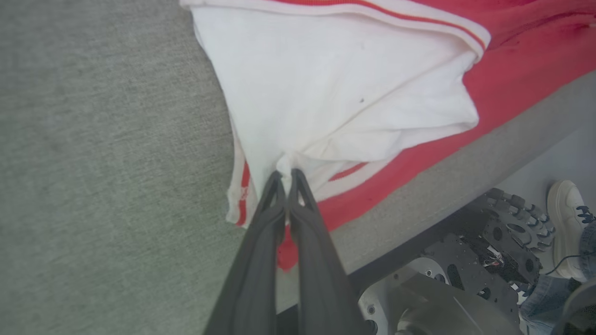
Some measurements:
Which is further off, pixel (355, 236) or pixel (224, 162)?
Pixel (355, 236) is further away.

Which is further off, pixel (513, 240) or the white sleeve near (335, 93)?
Pixel (513, 240) is further away.

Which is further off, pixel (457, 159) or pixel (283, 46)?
Pixel (457, 159) is further away.

